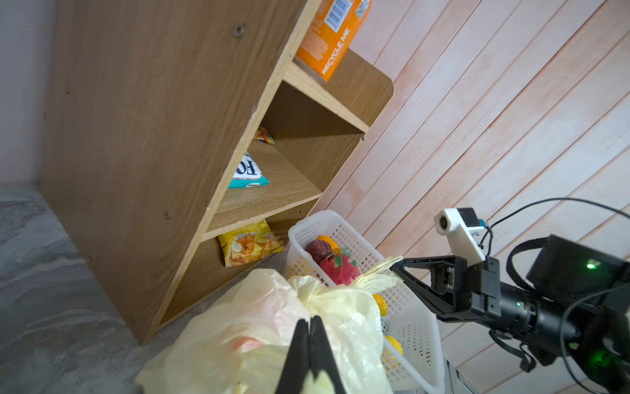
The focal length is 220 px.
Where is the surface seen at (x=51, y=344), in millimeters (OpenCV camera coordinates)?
(-256, 131, 219)

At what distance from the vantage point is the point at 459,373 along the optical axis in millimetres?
598

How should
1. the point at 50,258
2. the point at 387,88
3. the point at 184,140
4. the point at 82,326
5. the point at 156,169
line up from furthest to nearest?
the point at 387,88 > the point at 50,258 > the point at 82,326 > the point at 156,169 > the point at 184,140

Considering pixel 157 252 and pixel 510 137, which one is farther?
pixel 510 137

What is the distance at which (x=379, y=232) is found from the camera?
65.1 centimetres

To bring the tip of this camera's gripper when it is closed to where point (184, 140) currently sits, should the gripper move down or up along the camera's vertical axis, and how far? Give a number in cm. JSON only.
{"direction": "up", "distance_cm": 9.8}

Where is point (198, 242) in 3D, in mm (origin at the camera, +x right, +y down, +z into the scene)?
(-100, 33, 201)

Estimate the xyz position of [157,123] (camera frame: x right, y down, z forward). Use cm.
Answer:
(-12.7, -6.3, 18.7)

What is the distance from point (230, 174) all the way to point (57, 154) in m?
0.277

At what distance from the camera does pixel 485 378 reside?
57.4 cm

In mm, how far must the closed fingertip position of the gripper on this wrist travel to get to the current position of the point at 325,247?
433

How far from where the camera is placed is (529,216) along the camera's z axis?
0.503 metres

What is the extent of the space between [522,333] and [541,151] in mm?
425

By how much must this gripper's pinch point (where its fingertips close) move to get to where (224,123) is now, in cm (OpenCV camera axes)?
(-5.9, -10.4, 6.3)

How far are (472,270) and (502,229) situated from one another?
0.367m

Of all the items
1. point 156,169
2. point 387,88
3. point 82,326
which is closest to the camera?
point 156,169

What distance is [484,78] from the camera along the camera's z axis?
0.505 m

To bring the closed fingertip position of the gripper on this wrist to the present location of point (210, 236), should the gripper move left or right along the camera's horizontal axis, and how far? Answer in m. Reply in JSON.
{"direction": "left", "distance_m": 0.094}

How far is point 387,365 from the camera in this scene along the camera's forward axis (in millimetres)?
366

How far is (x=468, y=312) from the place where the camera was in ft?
0.780

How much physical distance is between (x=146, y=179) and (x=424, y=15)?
26.76 inches

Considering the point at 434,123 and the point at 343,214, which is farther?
the point at 343,214

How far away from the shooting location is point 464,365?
592 millimetres

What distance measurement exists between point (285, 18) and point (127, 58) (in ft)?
0.514

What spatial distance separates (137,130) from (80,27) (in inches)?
4.65

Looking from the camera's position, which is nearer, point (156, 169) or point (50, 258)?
point (156, 169)

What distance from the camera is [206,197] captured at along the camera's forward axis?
176mm
